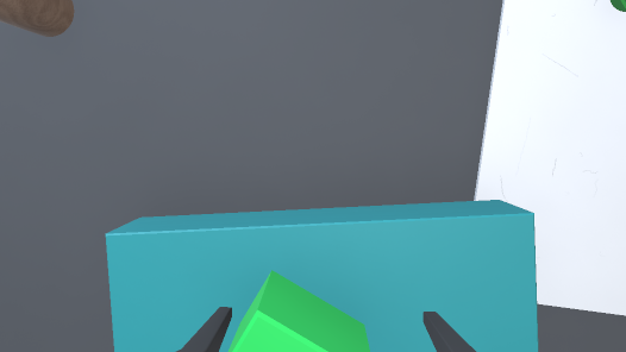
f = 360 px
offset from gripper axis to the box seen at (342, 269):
Right 0.7 centimetres and up 1.1 centimetres
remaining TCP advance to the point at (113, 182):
5.9 centimetres
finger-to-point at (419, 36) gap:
15.1 centimetres
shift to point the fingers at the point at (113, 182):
Left 12.2 centimetres and up 4.6 centimetres
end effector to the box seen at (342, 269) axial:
2.0 centimetres
